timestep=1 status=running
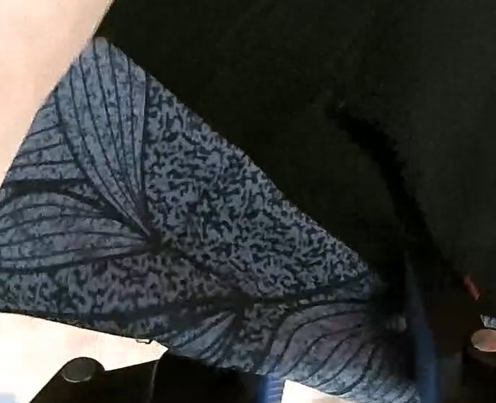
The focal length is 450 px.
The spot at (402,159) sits 14.5 centimeters from the camera.
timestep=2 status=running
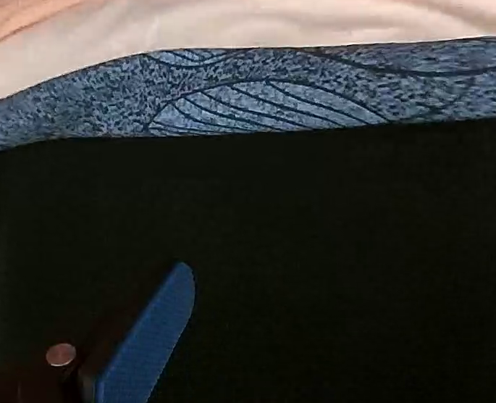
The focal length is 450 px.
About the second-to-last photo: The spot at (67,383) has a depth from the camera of 7.6 centimeters.
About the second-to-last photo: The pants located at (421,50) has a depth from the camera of 14.9 centimeters.
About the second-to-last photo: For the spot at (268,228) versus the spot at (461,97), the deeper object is the spot at (461,97).
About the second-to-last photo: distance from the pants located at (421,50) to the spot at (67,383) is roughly 15.3 centimeters
